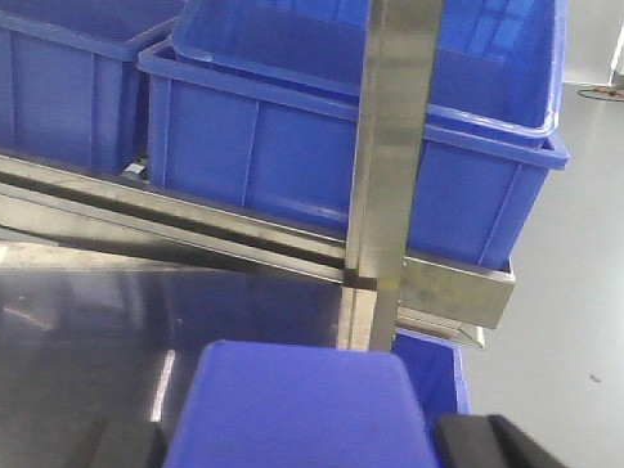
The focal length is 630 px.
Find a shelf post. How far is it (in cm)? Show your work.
Location: (393, 166)
Endpoints: (355, 169), (416, 177)
Apparent size = sqrt((416 - 355)**2 + (177 - 169)**2) = 62 px
Real size ~ 6.2 cm
Distance from the camera = focal length * real size / apparent size = 630 * 6.2 / 62 = 63.0 cm
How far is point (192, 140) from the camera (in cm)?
73.9
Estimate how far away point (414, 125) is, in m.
0.61
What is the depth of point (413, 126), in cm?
60.9
